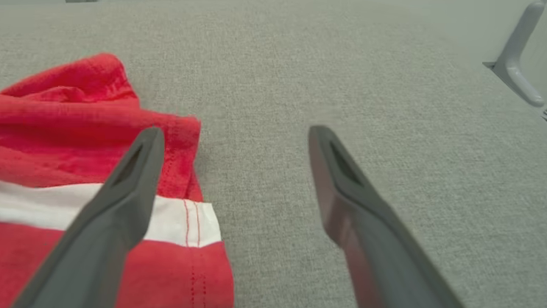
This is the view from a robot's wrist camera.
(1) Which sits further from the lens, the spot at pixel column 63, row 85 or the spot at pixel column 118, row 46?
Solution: the spot at pixel column 118, row 46
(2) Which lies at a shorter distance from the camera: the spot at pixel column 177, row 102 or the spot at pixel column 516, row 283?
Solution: the spot at pixel column 516, row 283
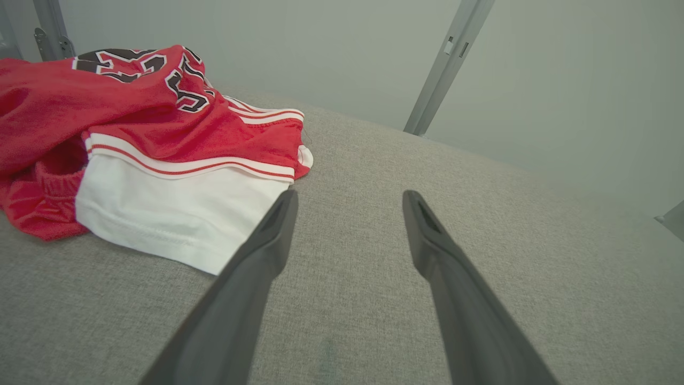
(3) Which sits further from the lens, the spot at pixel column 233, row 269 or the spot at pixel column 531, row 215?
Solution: the spot at pixel column 531, row 215
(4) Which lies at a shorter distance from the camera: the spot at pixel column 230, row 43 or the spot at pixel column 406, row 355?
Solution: the spot at pixel column 406, row 355
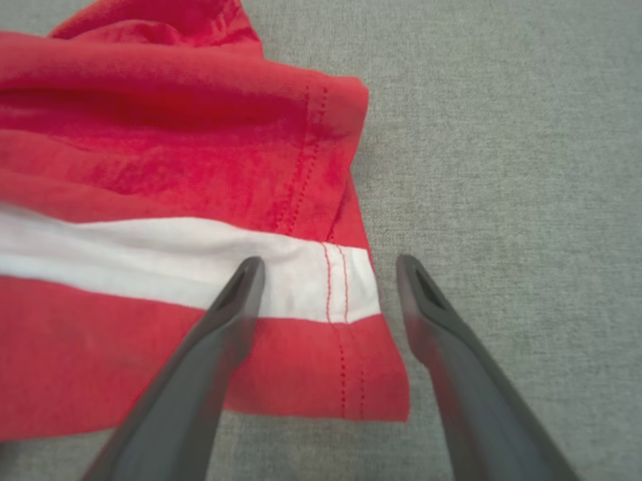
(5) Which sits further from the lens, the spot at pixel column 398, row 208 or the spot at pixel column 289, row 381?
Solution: the spot at pixel column 398, row 208
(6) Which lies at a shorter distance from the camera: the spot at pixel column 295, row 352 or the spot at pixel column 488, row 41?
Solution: the spot at pixel column 295, row 352
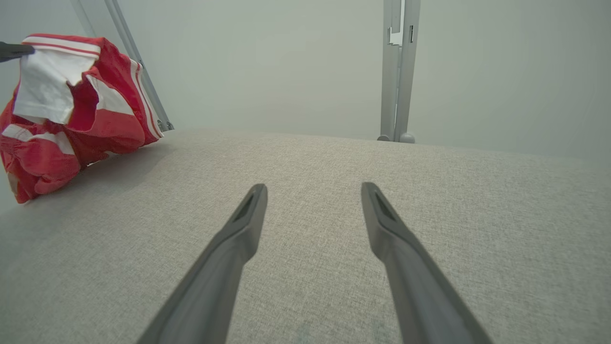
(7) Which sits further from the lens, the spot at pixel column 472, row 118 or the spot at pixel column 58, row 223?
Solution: the spot at pixel column 472, row 118
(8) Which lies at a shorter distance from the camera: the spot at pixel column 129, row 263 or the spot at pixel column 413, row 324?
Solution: the spot at pixel column 413, row 324
